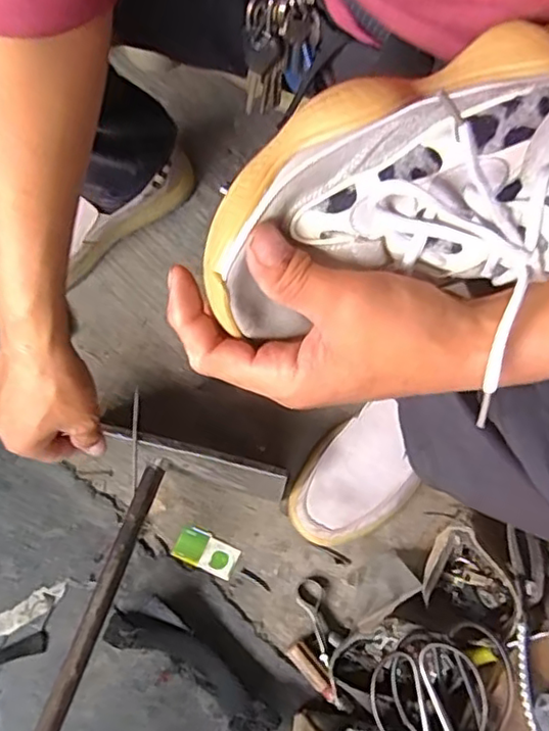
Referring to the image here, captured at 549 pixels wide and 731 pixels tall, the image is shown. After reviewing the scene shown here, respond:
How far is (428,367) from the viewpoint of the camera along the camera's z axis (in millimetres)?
283

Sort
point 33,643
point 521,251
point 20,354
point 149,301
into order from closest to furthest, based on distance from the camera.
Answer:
point 521,251 → point 20,354 → point 33,643 → point 149,301

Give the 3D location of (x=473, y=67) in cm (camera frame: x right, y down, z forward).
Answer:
(8.6, -12.9, 28.8)

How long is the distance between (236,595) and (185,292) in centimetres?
41.4

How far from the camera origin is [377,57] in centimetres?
37.3

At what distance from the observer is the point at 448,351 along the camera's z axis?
0.280 metres

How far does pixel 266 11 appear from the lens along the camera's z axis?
1.298 ft

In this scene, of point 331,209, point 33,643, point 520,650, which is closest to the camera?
point 331,209

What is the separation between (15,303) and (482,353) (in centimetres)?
28.1

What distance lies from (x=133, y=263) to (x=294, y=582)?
0.376 meters

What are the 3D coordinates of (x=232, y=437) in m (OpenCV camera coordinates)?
(-0.044, 0.076, 0.676)

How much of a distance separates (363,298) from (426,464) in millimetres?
331

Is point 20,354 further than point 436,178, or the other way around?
point 20,354

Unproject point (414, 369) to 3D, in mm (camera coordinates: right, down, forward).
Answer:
(61, 2, 285)

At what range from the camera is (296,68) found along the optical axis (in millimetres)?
418

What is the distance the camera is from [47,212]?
1.252ft

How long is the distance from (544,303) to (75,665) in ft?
1.503

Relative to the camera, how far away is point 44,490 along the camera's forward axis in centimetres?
64.8

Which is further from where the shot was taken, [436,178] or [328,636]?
[328,636]

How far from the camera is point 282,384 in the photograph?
30.0 centimetres

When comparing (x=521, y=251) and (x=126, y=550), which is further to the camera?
(x=126, y=550)

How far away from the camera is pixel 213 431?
67.5cm

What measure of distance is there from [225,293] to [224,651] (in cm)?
43.7
